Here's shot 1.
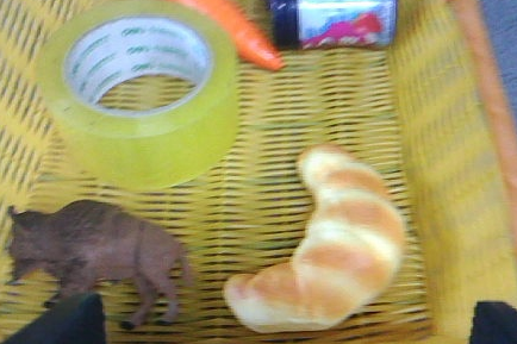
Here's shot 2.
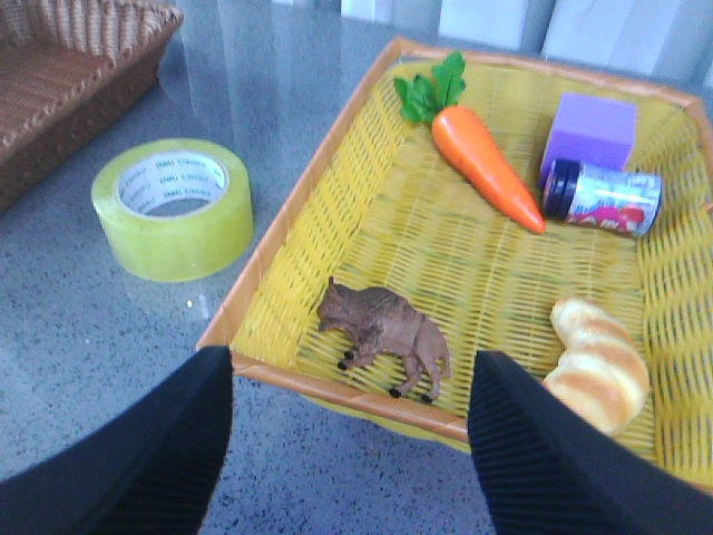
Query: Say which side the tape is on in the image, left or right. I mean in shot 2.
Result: Left.
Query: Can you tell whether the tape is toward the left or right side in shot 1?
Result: Left.
